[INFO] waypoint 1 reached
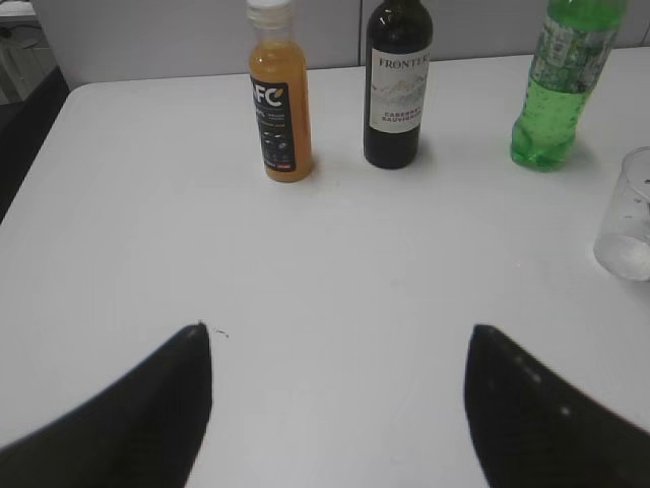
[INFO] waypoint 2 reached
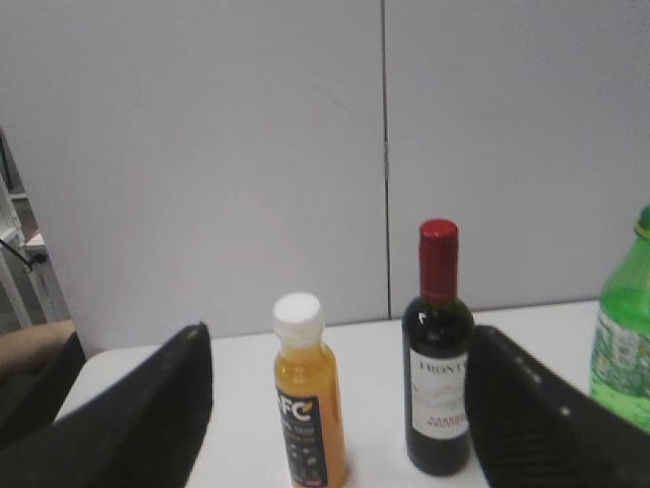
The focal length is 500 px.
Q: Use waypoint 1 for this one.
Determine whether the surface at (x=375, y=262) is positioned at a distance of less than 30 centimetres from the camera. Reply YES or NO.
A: NO.
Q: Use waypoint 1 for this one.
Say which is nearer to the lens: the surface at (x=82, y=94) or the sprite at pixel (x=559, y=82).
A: The sprite at pixel (x=559, y=82).
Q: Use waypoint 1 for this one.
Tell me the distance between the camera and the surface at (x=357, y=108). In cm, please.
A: Approx. 63.8 centimetres.
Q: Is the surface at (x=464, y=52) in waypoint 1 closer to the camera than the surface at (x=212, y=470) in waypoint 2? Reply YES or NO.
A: NO.
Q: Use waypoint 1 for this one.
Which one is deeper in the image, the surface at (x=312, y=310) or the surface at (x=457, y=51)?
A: The surface at (x=457, y=51).
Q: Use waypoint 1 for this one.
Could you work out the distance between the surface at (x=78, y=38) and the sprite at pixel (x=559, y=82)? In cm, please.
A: Approx. 56.6 centimetres.
